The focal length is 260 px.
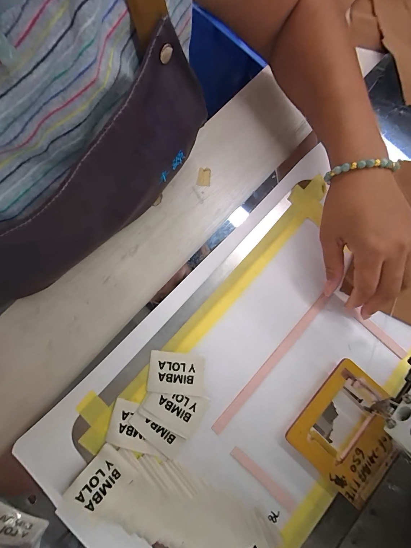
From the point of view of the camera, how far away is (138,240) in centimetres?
31.7

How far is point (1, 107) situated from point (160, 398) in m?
0.263

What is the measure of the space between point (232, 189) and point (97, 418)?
307 mm

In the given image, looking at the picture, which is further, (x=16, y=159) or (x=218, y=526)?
(x=218, y=526)

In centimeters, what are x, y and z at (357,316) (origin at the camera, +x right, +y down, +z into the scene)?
(17.6, 4.9, 29.6)

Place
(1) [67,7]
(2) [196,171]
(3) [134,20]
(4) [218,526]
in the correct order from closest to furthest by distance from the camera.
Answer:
1. (1) [67,7]
2. (3) [134,20]
3. (4) [218,526]
4. (2) [196,171]

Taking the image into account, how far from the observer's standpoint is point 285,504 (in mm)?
262

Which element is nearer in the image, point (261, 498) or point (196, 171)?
point (261, 498)

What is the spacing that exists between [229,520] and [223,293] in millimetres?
221

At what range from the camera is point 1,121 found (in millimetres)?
151

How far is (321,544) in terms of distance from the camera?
0.257 m

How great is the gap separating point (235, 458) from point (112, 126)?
0.317 metres

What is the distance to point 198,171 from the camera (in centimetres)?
33.7

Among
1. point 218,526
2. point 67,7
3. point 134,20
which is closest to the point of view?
point 67,7

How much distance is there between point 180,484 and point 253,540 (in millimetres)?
90

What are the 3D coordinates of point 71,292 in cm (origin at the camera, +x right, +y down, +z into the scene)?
(-15.8, 2.2, 30.2)

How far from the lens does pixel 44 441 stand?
0.258m

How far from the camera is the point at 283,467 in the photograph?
26.8 cm

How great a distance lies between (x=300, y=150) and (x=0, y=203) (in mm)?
332

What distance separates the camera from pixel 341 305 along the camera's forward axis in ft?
0.982

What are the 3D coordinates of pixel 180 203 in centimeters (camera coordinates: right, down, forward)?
(-3.2, -9.1, 32.9)

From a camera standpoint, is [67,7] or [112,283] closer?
[67,7]

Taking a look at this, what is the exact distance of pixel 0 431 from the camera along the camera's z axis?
10.55 inches
